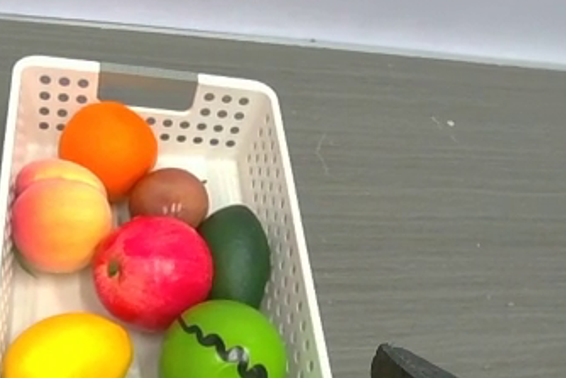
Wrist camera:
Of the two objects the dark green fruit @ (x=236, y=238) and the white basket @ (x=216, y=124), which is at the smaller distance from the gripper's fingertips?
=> the dark green fruit
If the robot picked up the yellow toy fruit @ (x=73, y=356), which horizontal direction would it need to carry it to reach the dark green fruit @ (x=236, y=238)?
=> right
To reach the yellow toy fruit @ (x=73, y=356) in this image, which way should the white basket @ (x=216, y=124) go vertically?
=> down
